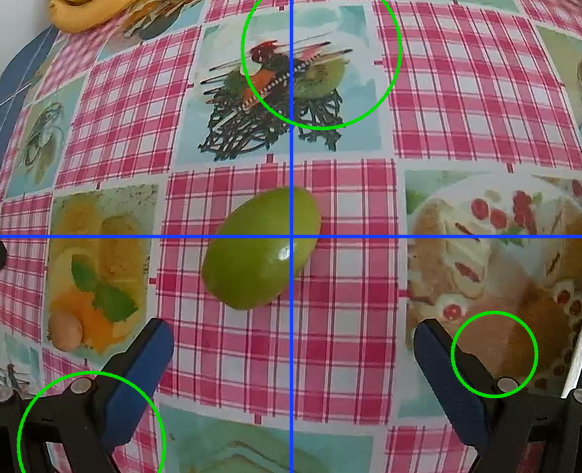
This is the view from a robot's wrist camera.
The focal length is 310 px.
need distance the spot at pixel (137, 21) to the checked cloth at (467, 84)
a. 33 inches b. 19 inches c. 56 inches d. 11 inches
d
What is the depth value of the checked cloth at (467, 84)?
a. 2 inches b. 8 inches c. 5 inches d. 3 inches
c
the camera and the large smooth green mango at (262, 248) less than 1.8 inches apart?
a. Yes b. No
b
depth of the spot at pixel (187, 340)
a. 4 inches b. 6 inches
b
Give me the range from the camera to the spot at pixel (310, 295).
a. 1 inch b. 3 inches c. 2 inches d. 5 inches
d
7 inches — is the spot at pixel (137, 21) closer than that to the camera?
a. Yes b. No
b
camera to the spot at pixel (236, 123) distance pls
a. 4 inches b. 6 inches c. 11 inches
b
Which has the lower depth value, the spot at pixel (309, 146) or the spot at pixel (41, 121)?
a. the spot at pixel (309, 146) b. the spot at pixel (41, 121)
a
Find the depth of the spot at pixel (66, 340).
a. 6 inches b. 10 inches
a
